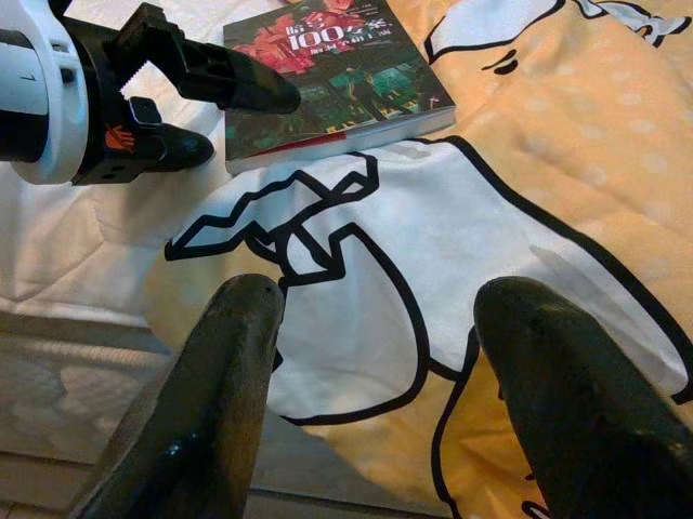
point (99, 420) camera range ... 0.338 meters
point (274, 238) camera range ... 0.233 meters
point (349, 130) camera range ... 0.260 meters
